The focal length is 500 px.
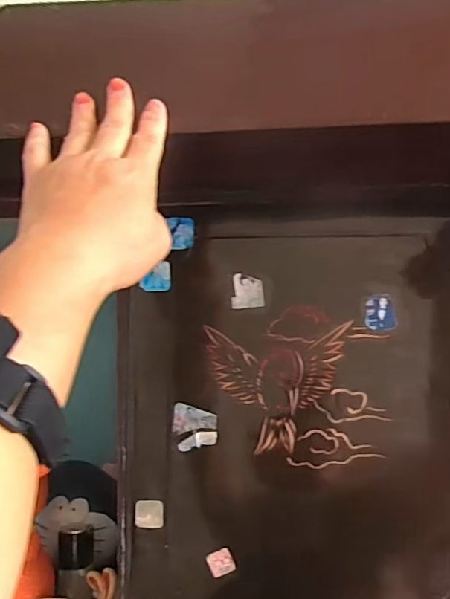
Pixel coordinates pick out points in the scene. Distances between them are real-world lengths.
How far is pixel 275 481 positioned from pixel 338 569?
0.165 m

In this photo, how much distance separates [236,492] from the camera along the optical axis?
71.6 centimetres

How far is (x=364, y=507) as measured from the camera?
2.409ft

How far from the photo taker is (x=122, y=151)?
1.141 feet

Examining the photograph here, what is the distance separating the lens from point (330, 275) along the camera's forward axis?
587 millimetres

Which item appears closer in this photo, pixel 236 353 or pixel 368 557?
pixel 236 353

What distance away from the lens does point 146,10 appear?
1.356 ft

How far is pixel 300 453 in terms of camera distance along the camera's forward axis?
16.28 inches

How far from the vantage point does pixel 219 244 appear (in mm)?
565

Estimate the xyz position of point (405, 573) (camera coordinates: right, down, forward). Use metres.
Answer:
(0.278, 0.423, 0.689)

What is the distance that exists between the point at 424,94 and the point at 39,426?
34.0cm

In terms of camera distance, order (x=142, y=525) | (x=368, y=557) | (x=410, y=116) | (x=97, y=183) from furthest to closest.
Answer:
(x=368, y=557) → (x=142, y=525) → (x=410, y=116) → (x=97, y=183)

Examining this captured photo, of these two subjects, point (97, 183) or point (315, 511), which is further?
point (315, 511)

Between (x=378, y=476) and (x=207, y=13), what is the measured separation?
65.5 cm

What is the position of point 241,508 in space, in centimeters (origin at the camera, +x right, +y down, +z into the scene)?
(2.5, 31.8, 71.2)

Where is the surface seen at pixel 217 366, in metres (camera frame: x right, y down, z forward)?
(-0.005, 0.063, 0.444)

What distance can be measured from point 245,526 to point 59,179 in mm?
581

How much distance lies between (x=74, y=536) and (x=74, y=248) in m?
0.391

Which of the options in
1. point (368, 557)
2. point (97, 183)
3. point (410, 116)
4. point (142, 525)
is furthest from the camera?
point (368, 557)

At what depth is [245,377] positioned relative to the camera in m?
0.434

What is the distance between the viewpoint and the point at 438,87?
0.368 m

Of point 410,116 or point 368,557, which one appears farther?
point 368,557

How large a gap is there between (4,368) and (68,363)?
46mm
